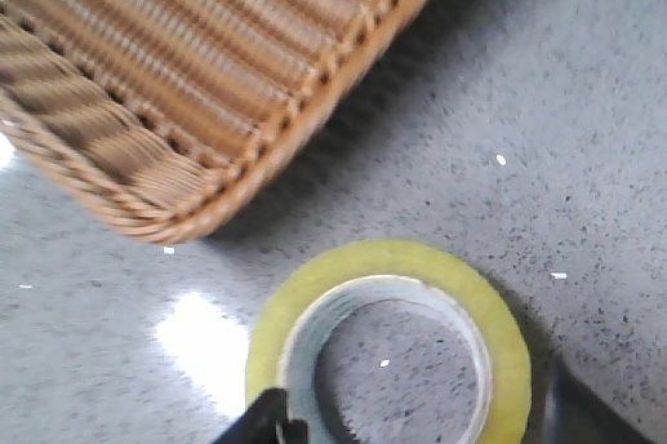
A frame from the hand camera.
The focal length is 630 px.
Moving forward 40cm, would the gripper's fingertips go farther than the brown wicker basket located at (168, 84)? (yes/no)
yes
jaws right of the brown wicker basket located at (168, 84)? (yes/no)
yes
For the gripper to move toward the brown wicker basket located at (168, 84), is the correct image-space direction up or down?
up
